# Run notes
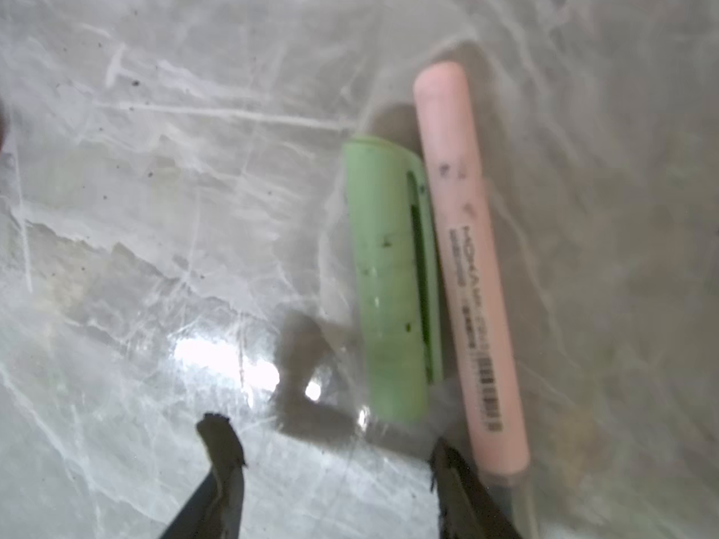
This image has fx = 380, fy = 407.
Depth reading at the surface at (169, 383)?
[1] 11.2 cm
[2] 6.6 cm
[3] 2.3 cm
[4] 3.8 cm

1

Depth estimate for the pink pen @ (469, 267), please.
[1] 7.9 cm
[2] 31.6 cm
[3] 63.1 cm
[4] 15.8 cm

1

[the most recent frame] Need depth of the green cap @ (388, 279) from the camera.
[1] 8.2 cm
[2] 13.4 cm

1

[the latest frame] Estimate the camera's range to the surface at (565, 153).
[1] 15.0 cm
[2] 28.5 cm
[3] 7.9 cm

3

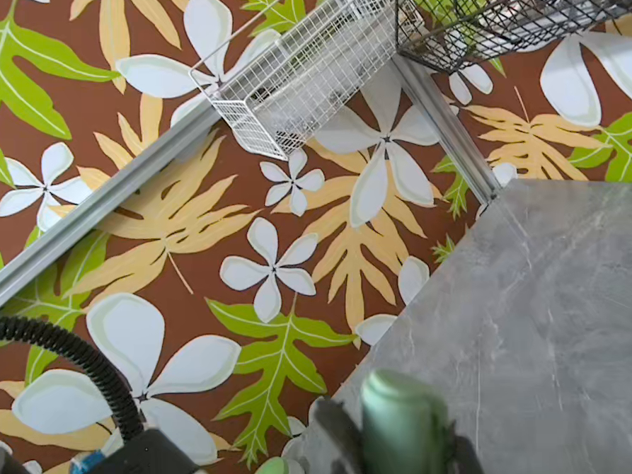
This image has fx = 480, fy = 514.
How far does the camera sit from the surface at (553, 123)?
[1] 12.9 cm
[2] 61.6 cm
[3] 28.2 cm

2

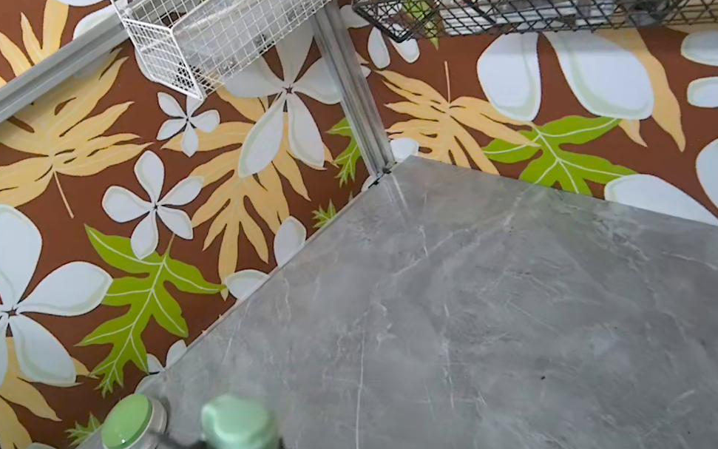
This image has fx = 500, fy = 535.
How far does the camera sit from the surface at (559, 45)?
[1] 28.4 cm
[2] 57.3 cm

2

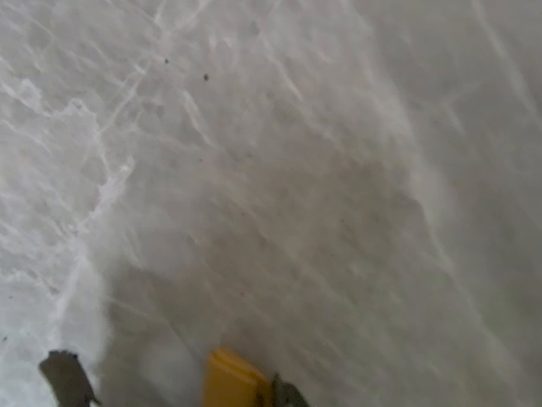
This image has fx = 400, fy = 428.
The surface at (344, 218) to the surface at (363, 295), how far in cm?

1.8 cm.

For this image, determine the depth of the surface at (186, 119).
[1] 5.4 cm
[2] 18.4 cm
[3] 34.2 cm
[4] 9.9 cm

4

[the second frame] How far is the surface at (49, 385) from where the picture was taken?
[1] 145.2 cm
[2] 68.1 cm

2

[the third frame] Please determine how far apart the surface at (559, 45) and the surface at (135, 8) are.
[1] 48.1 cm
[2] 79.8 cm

1

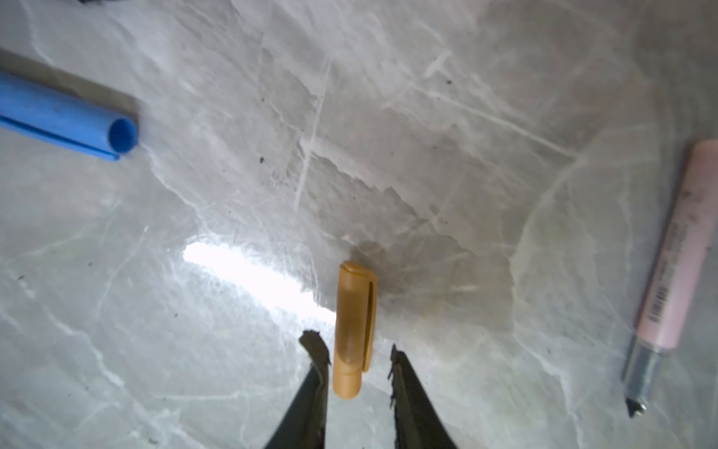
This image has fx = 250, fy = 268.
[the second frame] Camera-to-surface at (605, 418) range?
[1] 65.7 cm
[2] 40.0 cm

2

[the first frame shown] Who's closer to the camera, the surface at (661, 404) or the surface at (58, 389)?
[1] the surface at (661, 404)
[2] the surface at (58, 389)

1

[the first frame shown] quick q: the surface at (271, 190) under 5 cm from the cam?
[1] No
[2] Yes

1

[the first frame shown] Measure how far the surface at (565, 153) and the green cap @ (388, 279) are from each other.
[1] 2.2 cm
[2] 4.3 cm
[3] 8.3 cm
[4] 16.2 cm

2

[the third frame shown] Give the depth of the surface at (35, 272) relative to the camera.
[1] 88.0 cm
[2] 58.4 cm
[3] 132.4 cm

2

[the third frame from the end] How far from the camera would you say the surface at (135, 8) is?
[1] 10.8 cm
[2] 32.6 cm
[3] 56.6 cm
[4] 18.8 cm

3

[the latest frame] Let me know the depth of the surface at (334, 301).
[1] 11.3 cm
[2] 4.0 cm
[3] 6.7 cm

1

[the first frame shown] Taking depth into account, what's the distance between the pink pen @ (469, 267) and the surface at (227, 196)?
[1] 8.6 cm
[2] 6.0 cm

2

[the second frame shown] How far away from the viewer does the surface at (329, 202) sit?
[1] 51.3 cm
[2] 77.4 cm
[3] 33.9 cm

2

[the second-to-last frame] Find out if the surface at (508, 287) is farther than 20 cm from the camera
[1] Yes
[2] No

2

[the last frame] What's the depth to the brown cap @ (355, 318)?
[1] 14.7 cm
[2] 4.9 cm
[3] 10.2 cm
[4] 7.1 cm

3

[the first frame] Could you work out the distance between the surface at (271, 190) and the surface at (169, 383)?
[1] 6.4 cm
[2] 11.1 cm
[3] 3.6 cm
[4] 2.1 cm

1

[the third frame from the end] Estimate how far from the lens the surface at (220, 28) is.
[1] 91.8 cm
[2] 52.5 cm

2

